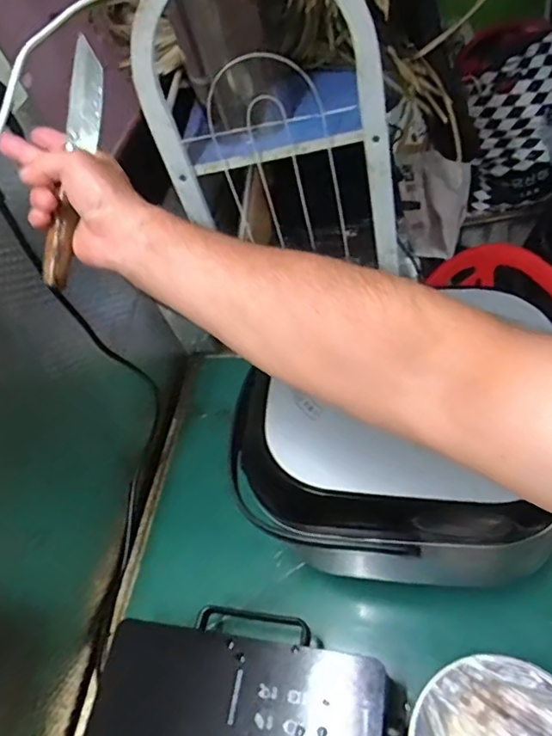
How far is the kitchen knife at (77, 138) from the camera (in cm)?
45.6
